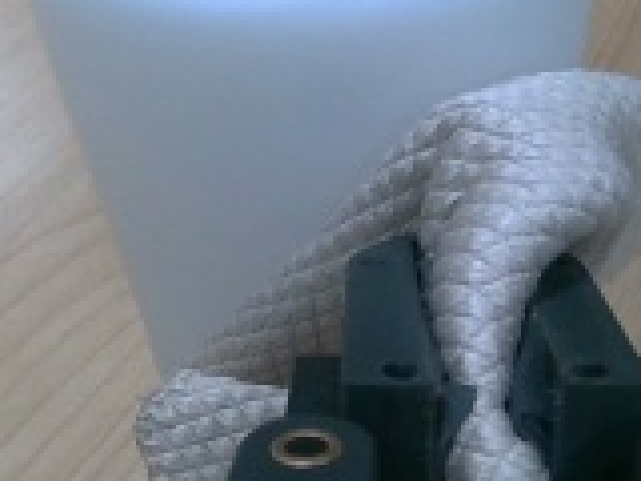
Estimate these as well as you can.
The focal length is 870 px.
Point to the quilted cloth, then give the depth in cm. (522,190), 9.4 cm
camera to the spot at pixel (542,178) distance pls approximately 9.5 cm
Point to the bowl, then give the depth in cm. no bowl visible
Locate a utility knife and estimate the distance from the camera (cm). not in this picture
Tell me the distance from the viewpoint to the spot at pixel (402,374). approximately 8.0 cm
